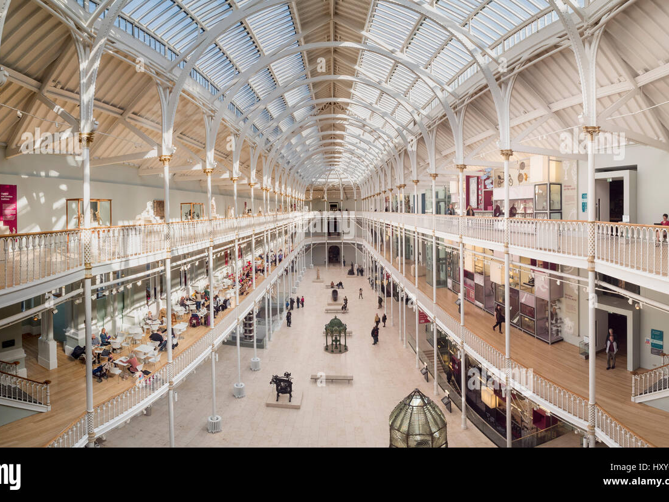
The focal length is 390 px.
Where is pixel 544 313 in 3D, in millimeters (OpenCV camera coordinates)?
(9602, 2870, 18096)

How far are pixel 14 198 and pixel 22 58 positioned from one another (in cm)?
604

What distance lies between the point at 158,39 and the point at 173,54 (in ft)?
4.12

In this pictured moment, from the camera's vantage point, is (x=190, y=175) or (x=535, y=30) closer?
(x=535, y=30)

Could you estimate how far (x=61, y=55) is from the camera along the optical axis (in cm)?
1178

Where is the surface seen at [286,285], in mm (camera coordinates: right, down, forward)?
(-5734, 4137, 45864)

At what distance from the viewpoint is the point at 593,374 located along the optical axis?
1020 centimetres

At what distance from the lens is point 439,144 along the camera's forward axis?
92.8 ft

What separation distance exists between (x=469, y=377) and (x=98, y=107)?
67.1 feet

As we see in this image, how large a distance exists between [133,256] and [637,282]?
13056 millimetres

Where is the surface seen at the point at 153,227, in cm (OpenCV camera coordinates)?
(-626, -80, 1320)

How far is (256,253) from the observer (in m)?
49.8

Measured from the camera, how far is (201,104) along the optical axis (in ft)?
55.5

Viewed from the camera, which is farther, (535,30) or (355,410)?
(355,410)

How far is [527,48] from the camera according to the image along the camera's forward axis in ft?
41.9

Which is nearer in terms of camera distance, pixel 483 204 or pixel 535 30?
pixel 535 30

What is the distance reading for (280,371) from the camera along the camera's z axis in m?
23.0

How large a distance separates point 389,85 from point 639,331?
19879 millimetres

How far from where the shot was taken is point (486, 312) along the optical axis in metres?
22.4

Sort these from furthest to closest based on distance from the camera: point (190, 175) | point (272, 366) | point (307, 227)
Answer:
point (307, 227) → point (190, 175) → point (272, 366)

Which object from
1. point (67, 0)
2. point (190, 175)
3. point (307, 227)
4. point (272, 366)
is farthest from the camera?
point (307, 227)

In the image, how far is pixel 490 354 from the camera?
14559 millimetres

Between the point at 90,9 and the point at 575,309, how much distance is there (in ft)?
68.1
